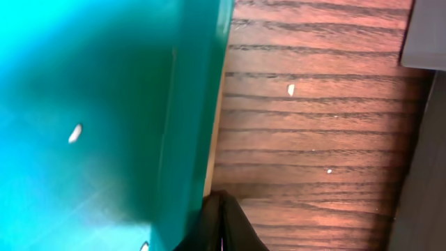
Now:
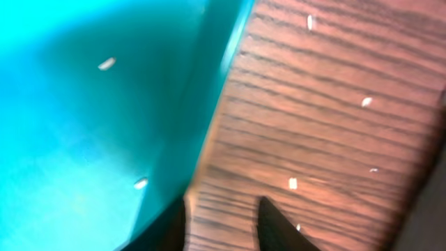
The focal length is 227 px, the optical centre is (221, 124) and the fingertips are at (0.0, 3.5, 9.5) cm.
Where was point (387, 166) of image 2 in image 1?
[348, 163]
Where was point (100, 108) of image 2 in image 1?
out of view
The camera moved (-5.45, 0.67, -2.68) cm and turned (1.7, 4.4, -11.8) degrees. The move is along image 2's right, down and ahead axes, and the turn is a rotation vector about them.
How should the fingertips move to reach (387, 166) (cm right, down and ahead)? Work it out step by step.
In image 1: (348, 163)
Lens distortion: small
With the camera's turn undone = (348, 163) rotated by (-1.7, -4.4, 11.8) degrees = (316, 191)
Disparity in x = 316 - 387 = -71 px
Pixels from centre = 316 - 221 = 95 px
Depth = (focal length * move right - pixels from centre * move ahead) / disparity = (227 * (-5.45) - 95 * (-2.68)) / (-71) = (-1237.15 - (-254.6)) / (-71) = -982.55 / (-71) = 13.8 cm
Right of the camera: about 10.3 cm
Down from the camera: about 2.6 cm
Offset = (right, down, depth) - fingertips = (10.3, 2.6, 13.8) - (0.0, 3.5, 9.5) = (10.3, -0.9, 4.3) cm
Would closing now pinch that exact spot? no
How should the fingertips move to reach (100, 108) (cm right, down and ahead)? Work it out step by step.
In image 1: out of view, so can't triangulate
Depth: about 9.7 cm
Right of the camera = (x - centre x) * depth / focal length = (100 - 221) * 9.7 / 227 = -5.2 cm
Down from the camera = (y - centre y) * depth / focal length = (108 - 124) * 9.7 / 227 = -0.7 cm
Offset = (right, down, depth) - fingertips = (-5.2, -0.7, 9.7) - (0.0, 3.5, 9.5) = (-5.2, -4.2, 0.2) cm
Would closing now pinch that exact spot? no
